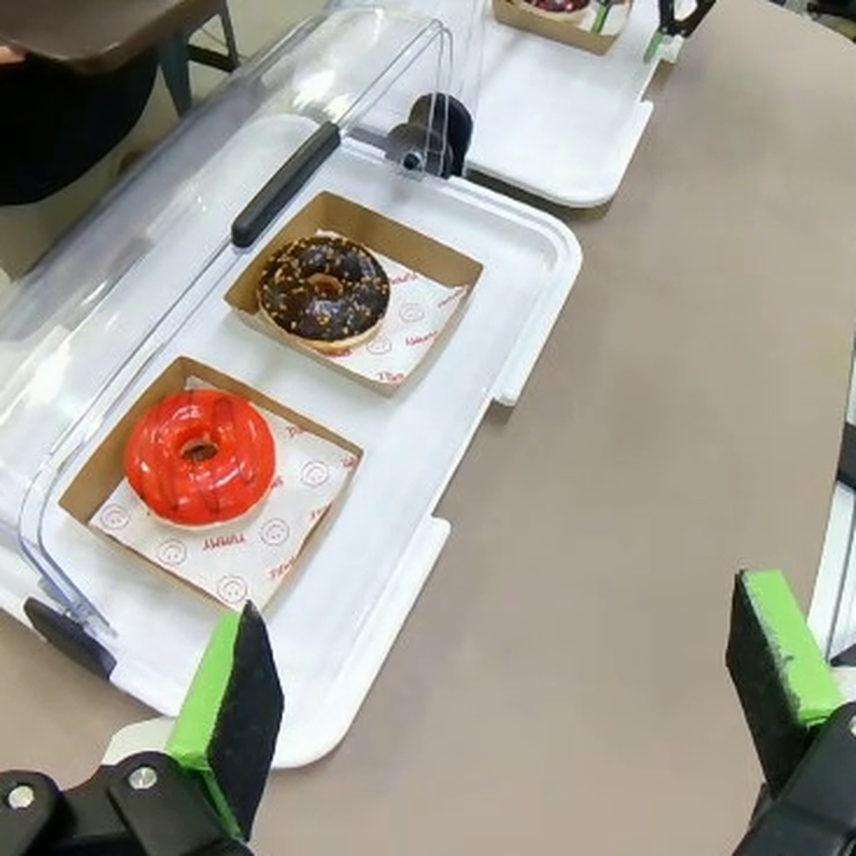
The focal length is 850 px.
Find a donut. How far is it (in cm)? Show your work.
Position in the image: (201, 453)
Endpoints: (124, 458), (274, 458)
Size in the image = 274 - 124 = 150 px
Actual size ~ 9.3 cm
Depth = focal length * actual size / size in the image = 850 * 9.3 / 150 = 52.7 cm
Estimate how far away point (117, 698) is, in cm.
44.2
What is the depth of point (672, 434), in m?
0.59
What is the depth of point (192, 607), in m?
0.47
